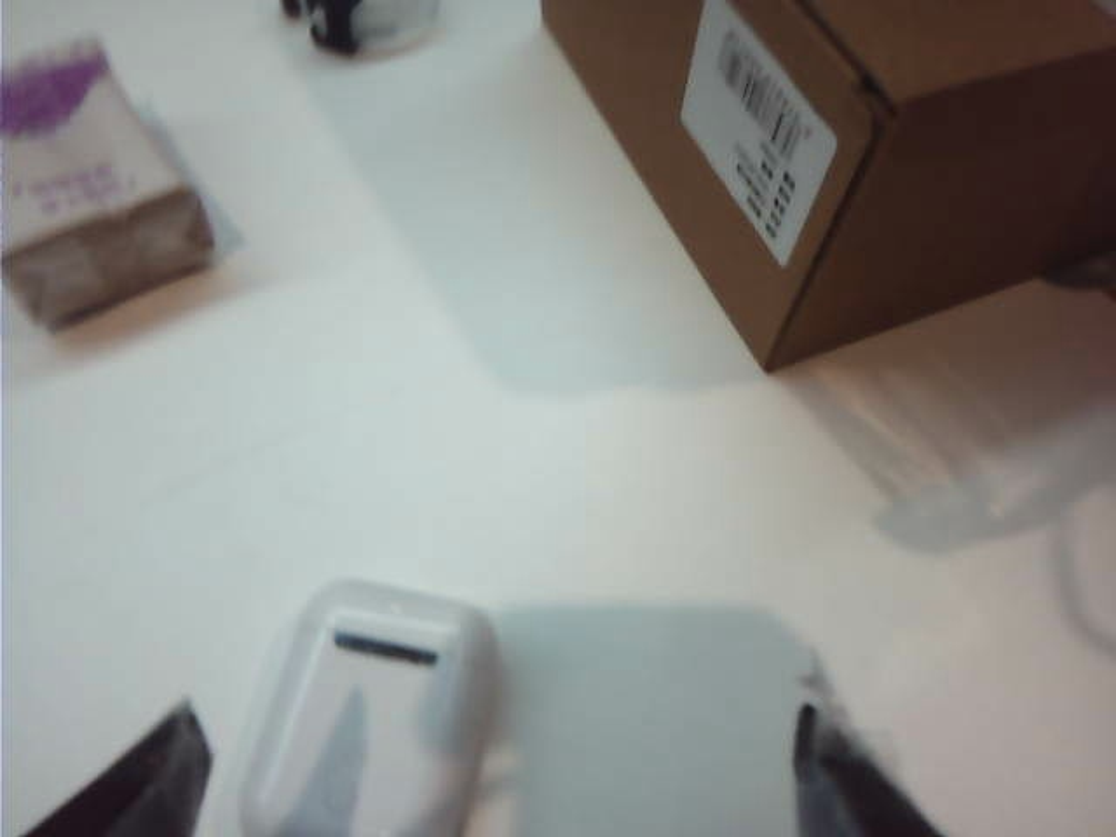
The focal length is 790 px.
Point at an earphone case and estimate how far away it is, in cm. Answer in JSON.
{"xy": [367, 715], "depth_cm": 15.7}
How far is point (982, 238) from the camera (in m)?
0.213
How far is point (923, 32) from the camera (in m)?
0.161
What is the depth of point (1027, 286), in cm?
25.2
